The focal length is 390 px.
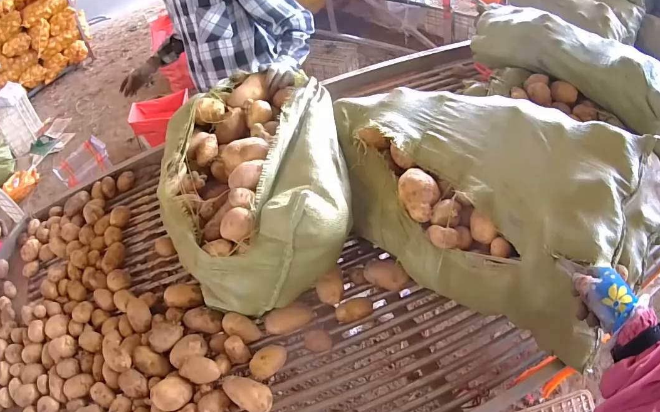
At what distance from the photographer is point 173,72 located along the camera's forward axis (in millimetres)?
2933

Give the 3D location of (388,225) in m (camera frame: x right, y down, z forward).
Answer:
(0.111, 0.036, 0.722)

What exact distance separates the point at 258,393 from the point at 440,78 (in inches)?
43.88

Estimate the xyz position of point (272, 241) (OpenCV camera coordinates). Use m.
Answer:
(-0.096, 0.059, 0.642)

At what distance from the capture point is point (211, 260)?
25.48 inches

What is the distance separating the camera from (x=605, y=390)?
342 mm

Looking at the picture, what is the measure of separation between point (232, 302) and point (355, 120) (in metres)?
0.465

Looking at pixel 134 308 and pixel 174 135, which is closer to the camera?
pixel 134 308

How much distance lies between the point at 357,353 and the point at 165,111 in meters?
1.644

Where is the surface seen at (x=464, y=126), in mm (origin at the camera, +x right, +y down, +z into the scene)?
(258, -153, 699)

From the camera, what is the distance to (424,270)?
66.2 cm

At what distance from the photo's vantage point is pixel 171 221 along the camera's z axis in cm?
72.1

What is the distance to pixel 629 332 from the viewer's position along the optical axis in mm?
329

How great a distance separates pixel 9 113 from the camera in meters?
2.619

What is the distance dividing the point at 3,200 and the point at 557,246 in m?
3.007

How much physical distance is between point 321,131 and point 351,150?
7.7cm

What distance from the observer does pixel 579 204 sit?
509 mm

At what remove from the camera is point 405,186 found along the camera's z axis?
25.67 inches

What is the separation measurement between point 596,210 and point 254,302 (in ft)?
2.056

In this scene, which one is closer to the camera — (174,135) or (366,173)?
(366,173)
